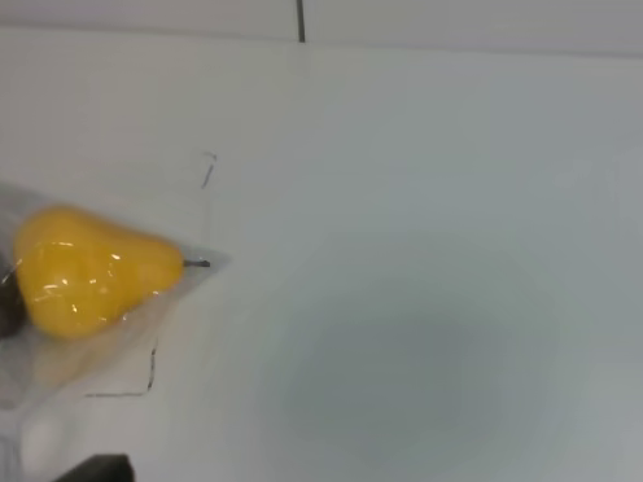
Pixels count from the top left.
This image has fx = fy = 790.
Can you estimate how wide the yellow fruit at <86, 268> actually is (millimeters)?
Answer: Roughly 74 mm.
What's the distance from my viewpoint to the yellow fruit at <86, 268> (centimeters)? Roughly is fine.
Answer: Roughly 45 cm.
